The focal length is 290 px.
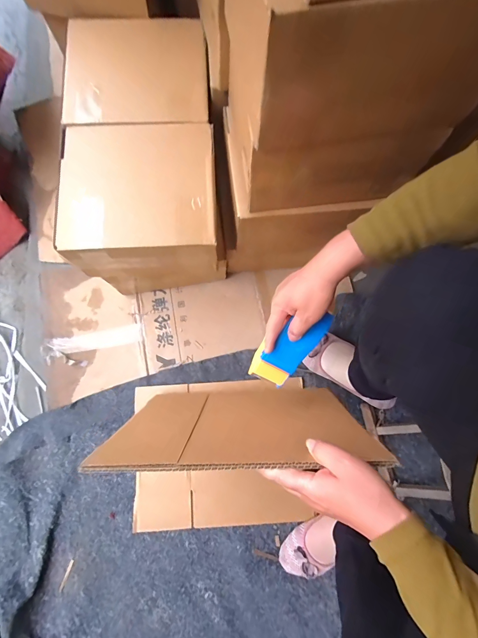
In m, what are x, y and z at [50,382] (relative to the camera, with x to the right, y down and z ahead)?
(-0.452, 0.152, 0.685)

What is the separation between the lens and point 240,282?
2.443 feet

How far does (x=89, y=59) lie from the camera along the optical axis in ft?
1.863

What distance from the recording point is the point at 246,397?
2.007 ft

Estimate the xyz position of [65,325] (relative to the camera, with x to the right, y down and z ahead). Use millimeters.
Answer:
(-430, 15, 714)

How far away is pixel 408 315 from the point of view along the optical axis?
34.5cm

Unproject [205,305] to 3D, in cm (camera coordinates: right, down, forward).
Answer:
(-8.7, -3.3, 73.5)

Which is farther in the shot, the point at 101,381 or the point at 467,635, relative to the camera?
the point at 101,381

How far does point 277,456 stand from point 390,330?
0.313 metres

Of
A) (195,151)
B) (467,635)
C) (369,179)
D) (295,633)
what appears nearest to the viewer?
(467,635)

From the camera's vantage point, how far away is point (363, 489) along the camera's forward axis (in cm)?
29.4

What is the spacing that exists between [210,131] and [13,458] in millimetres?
797

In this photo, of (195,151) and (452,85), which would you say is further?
(195,151)

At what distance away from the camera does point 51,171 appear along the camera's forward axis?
785mm

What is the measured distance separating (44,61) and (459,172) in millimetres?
1232

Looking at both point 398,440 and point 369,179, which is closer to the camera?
point 369,179

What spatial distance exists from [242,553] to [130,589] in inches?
9.93

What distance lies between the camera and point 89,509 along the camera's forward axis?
0.626 m

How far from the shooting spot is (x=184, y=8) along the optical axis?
663 mm

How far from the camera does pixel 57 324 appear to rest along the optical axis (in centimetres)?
71.5

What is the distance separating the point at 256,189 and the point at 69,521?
76.9 cm

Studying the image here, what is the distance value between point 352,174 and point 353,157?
0.113ft

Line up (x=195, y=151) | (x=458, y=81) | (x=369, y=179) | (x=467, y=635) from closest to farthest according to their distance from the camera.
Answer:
(x=467, y=635) → (x=458, y=81) → (x=369, y=179) → (x=195, y=151)
